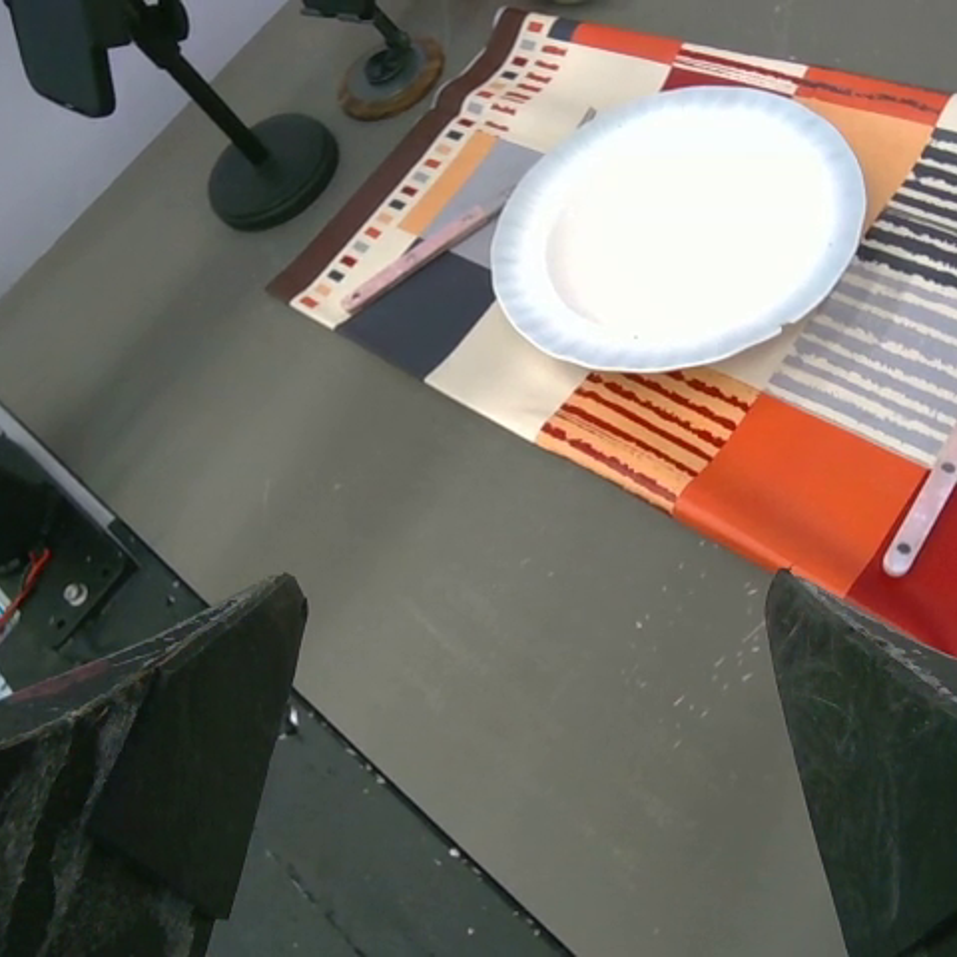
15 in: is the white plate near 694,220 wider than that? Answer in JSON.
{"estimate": false}

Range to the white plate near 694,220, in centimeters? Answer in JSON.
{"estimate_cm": 46.2}

